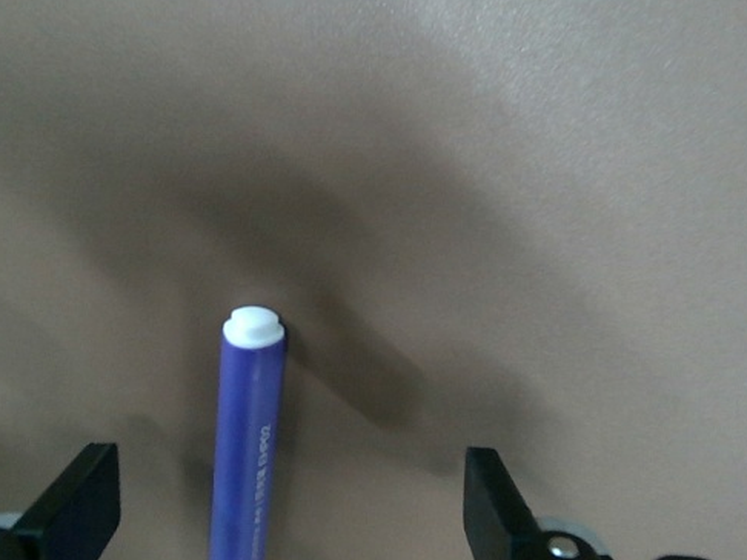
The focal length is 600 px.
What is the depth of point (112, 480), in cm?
14.7
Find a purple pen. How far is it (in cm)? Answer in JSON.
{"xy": [252, 353], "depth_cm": 14.2}
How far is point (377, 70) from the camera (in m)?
0.133
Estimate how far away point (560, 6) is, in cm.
12.7
